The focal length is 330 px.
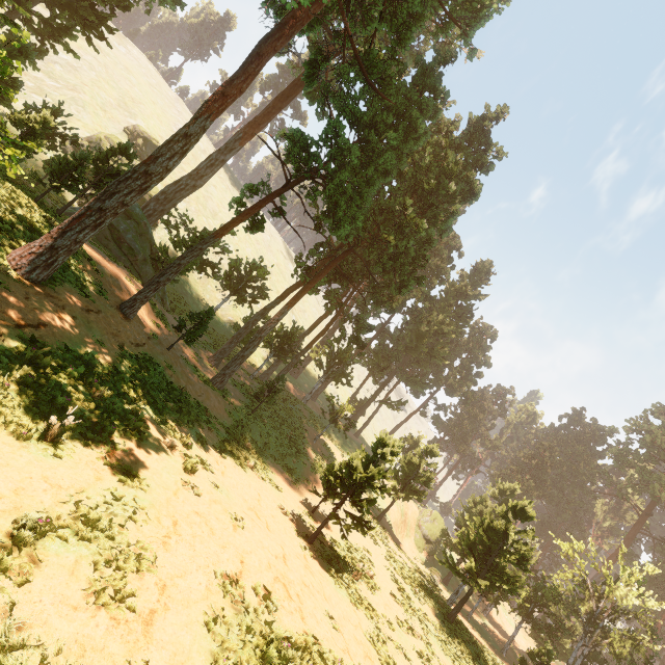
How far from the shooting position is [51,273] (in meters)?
12.3

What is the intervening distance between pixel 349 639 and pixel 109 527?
842 centimetres

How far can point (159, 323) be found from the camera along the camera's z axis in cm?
2259

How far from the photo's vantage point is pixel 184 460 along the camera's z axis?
1162 centimetres

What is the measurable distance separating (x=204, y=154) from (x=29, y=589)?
266 ft

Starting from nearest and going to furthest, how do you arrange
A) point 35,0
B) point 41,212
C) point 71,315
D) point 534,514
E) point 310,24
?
1. point 71,315
2. point 41,212
3. point 310,24
4. point 534,514
5. point 35,0

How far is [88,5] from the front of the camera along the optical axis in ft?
77.3

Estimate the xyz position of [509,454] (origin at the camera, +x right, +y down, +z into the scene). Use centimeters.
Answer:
(3736, 2575, 7012)

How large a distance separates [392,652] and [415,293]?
34.7 m

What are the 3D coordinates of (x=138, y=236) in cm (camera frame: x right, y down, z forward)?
(-1554, -771, 2666)

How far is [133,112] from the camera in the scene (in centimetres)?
4975

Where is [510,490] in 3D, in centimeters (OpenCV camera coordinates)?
(2087, 1856, 3894)

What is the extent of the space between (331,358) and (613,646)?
34.2 m

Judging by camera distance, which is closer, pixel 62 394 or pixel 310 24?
pixel 62 394

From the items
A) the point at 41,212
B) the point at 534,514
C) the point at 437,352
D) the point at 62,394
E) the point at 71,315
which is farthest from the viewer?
the point at 437,352

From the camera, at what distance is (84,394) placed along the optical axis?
33.2 feet

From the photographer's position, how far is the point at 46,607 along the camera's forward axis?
15.4 feet

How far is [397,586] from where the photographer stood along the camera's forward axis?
1889cm

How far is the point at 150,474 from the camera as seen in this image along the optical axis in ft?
30.8

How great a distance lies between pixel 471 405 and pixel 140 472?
63.5 meters

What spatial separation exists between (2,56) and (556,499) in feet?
256

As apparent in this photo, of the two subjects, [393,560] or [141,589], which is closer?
[141,589]
